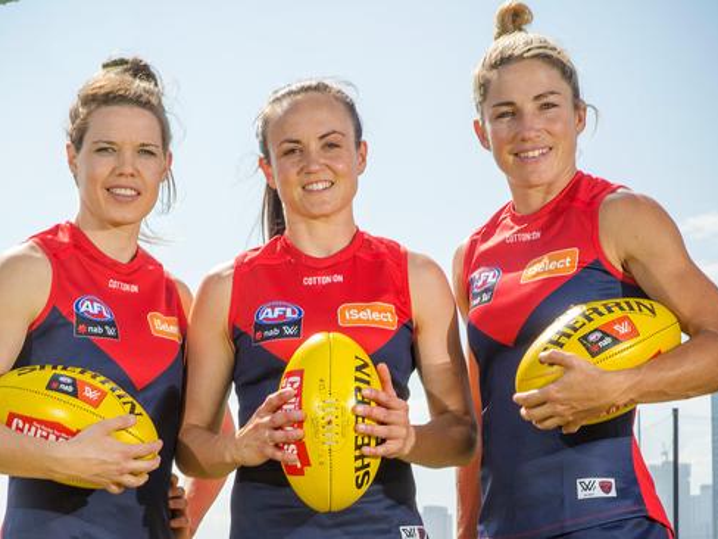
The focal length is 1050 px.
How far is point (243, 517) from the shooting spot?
3909mm

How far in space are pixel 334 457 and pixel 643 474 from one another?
1138 millimetres

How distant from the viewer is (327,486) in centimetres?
357

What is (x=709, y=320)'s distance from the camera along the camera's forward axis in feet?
12.3

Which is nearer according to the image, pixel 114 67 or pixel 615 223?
pixel 615 223

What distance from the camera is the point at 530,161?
4133 millimetres

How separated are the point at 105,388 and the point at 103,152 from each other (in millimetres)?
1065

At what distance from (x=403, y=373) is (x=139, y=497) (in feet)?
3.77

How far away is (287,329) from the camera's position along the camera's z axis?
159 inches

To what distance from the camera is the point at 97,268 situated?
430 centimetres

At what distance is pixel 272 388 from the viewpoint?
399cm

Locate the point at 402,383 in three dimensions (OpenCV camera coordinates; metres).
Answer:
(0.17, 0.44, 4.06)

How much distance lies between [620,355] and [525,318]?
438 millimetres

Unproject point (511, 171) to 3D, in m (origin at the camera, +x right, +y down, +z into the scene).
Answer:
(0.61, -0.39, 4.21)

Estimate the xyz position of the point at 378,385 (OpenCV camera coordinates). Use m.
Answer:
(0.07, 0.41, 3.71)

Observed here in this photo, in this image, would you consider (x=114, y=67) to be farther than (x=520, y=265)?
Yes

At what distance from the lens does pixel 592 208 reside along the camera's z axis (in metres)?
4.04

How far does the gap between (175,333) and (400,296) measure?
0.96m

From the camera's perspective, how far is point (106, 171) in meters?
4.31

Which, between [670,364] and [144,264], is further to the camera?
[144,264]

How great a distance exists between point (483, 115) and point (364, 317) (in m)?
1.01
